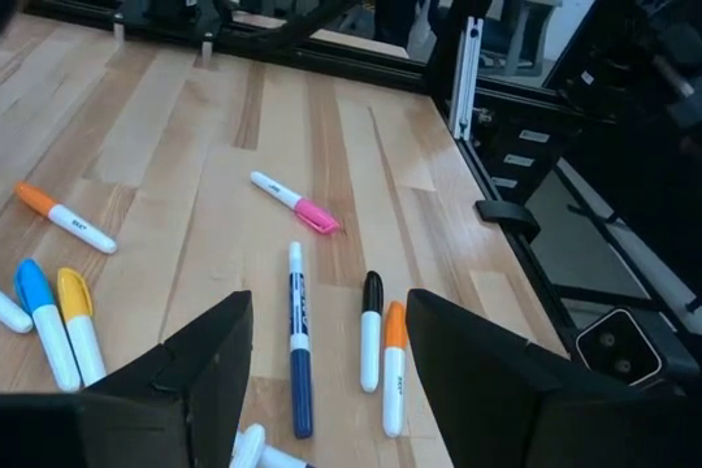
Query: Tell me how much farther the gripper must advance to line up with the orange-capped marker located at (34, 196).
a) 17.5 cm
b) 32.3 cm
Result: a) 17.5 cm
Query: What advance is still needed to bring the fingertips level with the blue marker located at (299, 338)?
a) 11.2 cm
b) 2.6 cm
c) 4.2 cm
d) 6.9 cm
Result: a) 11.2 cm
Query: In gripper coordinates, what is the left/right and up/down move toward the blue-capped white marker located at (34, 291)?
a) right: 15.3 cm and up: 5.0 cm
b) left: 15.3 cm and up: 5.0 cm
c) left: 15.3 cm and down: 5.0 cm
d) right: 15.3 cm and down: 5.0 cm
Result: c) left: 15.3 cm and down: 5.0 cm
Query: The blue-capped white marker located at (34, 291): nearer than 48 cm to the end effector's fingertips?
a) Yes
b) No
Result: a) Yes
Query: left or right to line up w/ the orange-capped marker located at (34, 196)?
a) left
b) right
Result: a) left
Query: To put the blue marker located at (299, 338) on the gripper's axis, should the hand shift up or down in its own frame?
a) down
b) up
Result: a) down
